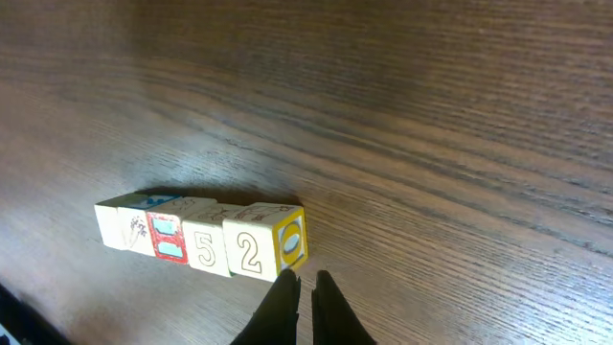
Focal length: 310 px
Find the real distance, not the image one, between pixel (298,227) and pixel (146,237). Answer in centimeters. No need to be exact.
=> 10 centimeters
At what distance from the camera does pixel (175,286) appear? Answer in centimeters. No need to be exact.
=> 24 centimeters
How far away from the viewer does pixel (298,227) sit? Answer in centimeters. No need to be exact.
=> 16 centimeters
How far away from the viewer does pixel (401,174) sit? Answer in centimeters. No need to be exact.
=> 14 centimeters
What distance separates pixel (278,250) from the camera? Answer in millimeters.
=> 150 millimeters
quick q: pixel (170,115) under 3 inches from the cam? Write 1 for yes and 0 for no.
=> 0
